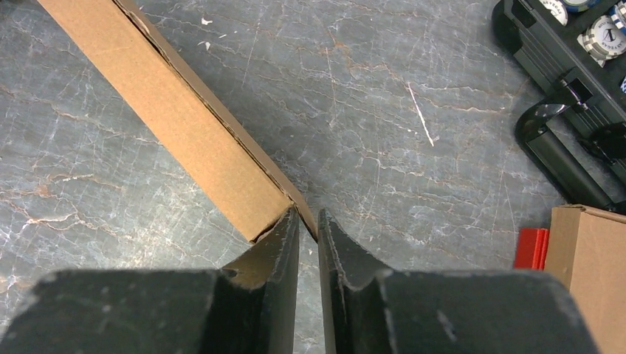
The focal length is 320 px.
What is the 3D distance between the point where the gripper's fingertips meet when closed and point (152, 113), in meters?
0.095

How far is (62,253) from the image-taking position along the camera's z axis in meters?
0.275

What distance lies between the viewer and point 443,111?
0.318 metres

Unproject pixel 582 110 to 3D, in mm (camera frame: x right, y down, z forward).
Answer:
(237, -59, 276)

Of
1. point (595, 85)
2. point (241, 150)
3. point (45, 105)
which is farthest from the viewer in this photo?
point (45, 105)

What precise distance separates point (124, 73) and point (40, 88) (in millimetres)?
201

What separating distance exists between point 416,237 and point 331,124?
135 mm

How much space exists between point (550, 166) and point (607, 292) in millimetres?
115

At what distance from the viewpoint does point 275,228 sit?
11.3 centimetres

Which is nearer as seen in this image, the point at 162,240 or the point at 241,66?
the point at 162,240

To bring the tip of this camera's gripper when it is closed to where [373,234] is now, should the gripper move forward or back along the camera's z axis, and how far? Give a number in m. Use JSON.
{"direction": "forward", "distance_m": 0.148}

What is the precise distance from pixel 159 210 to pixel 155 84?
15.6 cm

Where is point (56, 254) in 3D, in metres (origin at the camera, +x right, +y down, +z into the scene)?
(-0.221, 0.066, 0.274)

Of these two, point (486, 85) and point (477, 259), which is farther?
point (486, 85)

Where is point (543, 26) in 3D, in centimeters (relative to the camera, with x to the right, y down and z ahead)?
(20.1, -13.1, 27.3)

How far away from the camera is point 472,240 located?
0.304 metres

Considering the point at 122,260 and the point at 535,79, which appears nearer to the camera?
the point at 122,260

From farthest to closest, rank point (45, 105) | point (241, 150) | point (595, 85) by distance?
point (45, 105) > point (595, 85) > point (241, 150)

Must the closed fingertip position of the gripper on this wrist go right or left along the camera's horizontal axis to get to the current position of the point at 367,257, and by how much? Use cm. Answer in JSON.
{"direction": "right", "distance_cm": 1.7}

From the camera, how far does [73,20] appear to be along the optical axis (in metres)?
0.165

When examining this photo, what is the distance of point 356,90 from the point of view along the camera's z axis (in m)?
0.314

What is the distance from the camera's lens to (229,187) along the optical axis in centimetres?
16.0

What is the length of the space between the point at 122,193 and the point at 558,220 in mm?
386

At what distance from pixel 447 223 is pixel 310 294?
146 millimetres

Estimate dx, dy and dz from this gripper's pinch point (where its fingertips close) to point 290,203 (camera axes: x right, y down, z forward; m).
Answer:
(-0.009, -0.004, 0.011)

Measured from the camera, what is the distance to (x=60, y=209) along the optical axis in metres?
0.279

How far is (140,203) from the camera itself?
28.5 cm
